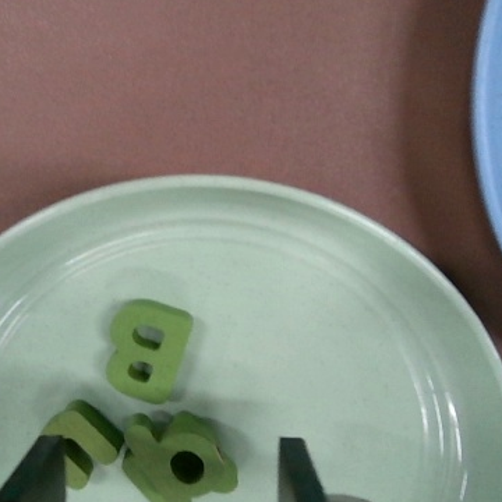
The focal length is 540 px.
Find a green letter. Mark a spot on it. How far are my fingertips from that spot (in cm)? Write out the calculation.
Where the fingertips would meet: pixel (170, 480), depth ≈ 16.4 cm
Green letter: pixel (179, 463), depth ≈ 17.3 cm
Ahead = object depth - fingertip depth = 17.3 - 16.4 = 0.9 cm
Right of the fingertips ≈ 0.2 cm
Down from the fingertips ≈ -0.2 cm
Total distance = sqrt(ahead^2 + right^2 + down^2) = sqrt(0.9^2 + 0.2^2 + (-0.2)^2) = 0.9 cm
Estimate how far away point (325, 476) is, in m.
0.188
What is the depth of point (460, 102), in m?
0.164
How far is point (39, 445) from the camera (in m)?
0.149
